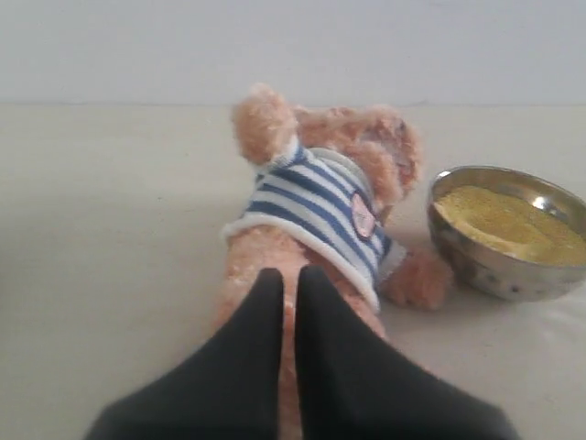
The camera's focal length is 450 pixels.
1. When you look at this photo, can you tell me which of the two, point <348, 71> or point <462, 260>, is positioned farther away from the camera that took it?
point <348, 71>
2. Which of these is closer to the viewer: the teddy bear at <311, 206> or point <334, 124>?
teddy bear at <311, 206>
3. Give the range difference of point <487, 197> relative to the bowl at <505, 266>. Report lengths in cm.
8.6
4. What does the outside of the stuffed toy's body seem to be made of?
Soft, fuzzy plush fabric
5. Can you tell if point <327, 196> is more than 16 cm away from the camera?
Yes
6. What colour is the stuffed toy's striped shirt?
The shirt is blue and white.
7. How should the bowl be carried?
Keep it level to avoid spilling.
